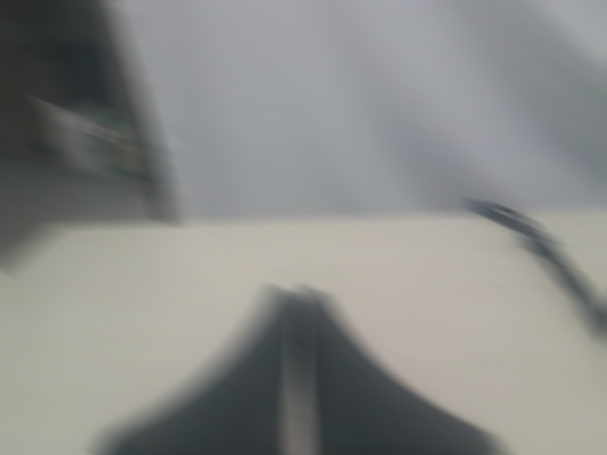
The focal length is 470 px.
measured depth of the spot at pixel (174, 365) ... 42.6 centimetres
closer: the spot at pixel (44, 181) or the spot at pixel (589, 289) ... the spot at pixel (589, 289)
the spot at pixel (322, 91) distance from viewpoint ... 91.5 centimetres
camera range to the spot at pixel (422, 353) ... 43.1 centimetres
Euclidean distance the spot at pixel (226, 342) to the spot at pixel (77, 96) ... 295.5 centimetres
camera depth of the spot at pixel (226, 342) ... 45.4 centimetres
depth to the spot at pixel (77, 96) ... 295.7 centimetres
